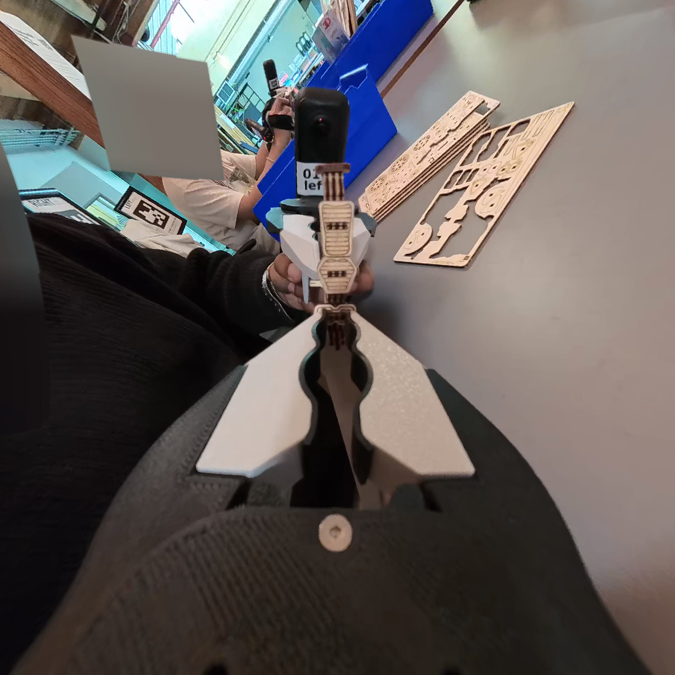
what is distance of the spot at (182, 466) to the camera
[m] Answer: about 0.064 m
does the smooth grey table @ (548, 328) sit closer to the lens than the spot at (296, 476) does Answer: nope
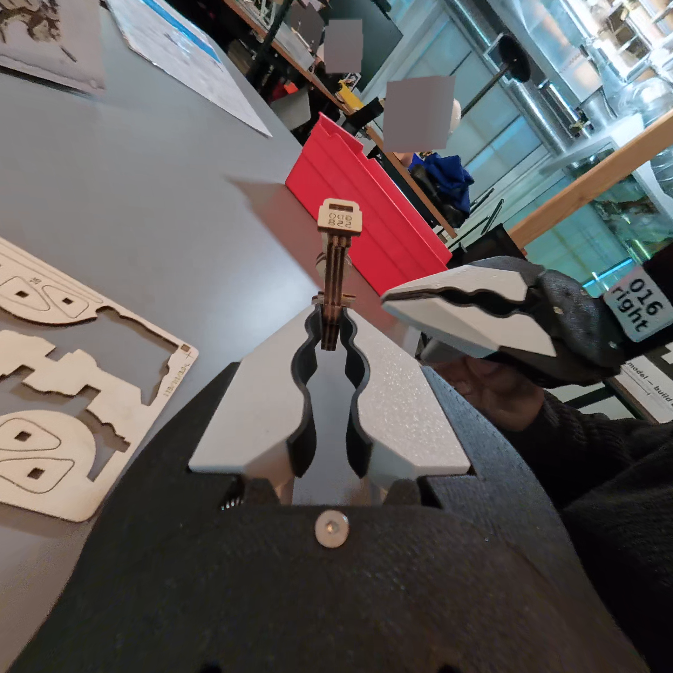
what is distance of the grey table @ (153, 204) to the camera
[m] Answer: about 0.214 m
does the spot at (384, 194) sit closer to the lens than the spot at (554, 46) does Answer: yep
